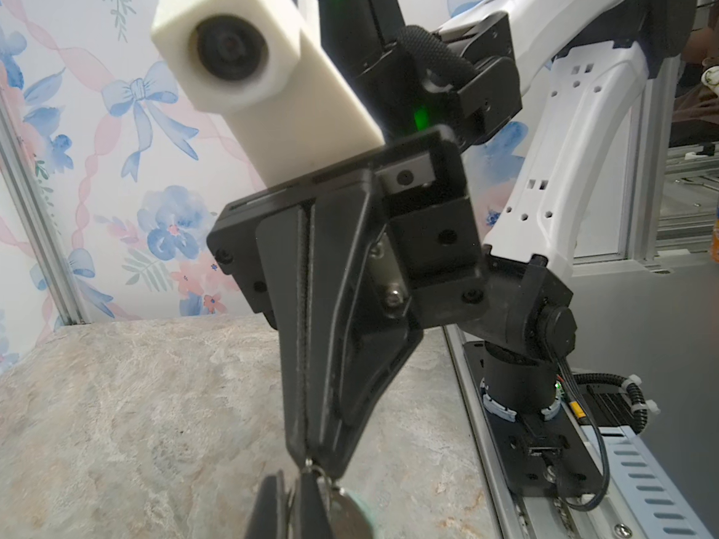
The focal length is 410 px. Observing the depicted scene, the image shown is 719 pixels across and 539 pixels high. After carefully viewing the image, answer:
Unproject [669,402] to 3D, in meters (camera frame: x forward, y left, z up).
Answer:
(0.446, -0.281, -0.115)

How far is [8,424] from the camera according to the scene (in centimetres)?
49.0

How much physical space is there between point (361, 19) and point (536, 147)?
26.1 cm

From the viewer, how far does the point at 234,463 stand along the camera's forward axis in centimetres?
41.3

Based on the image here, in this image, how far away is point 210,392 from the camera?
20.23 inches

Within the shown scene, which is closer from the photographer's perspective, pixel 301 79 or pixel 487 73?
pixel 301 79

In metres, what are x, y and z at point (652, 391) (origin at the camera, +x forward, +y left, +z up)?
(0.459, -0.276, -0.109)

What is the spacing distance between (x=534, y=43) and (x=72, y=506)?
55.4cm

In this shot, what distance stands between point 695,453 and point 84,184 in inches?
34.28

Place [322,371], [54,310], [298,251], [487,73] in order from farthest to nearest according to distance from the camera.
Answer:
[54,310] > [487,73] > [298,251] > [322,371]

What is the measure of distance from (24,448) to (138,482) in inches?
7.54

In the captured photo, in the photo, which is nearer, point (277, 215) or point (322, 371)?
point (322, 371)

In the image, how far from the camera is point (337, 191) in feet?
0.471

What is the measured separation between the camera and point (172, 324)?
673mm

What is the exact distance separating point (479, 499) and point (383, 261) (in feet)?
0.966

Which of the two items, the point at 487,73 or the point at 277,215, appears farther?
the point at 487,73

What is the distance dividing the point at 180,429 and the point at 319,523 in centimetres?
45.2

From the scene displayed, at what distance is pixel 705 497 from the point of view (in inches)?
14.27

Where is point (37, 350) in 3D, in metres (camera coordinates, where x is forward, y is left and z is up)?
(0.648, 0.569, -0.135)

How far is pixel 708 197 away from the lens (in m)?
0.860

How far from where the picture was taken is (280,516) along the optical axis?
7.8 cm

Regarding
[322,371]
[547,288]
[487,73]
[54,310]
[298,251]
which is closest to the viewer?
[322,371]

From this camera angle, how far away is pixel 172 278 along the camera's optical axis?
0.747m
